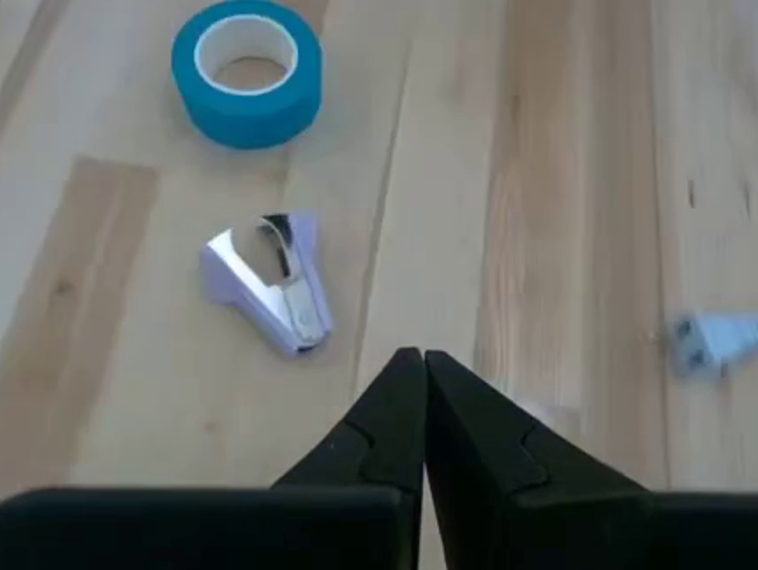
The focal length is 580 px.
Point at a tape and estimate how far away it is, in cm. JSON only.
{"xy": [245, 27], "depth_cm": 25.0}
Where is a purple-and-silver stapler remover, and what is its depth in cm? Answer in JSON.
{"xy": [284, 306], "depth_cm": 21.4}
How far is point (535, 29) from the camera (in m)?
0.287
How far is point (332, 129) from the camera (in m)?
0.257
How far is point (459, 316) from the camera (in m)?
0.231
